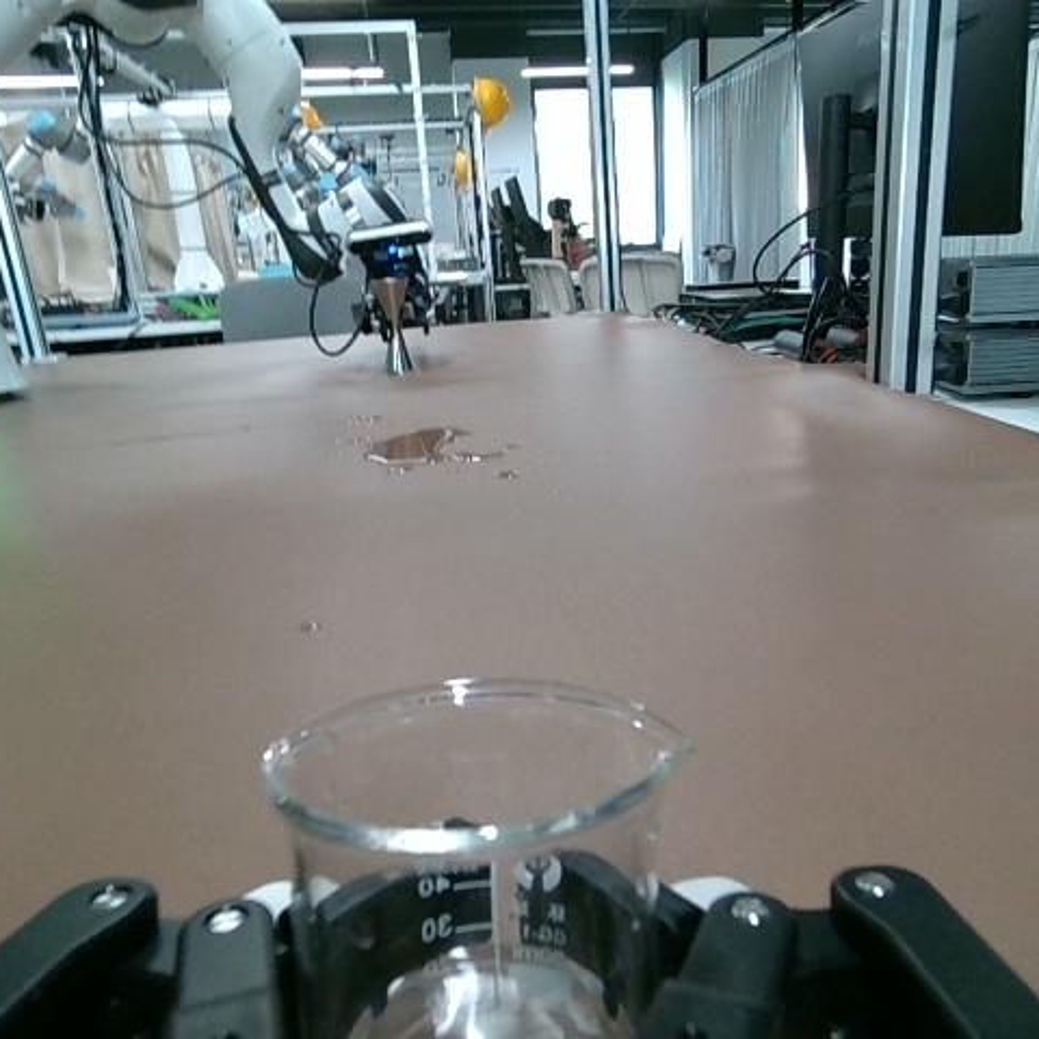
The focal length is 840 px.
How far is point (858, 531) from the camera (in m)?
0.412
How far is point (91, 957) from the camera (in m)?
0.094
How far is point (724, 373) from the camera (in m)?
0.915
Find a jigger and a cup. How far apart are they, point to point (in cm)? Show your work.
Jigger: pixel (390, 291), depth ≈ 108.0 cm
Cup: pixel (533, 888), depth ≈ 10.0 cm
Difference across the image ≈ 40.9 cm
Depth difference = 108.0 − 10.0 = 98.0 cm
Distance = √(difference across the image² + depth difference²) = √(40.9² + 98.0²) = 106.2 cm
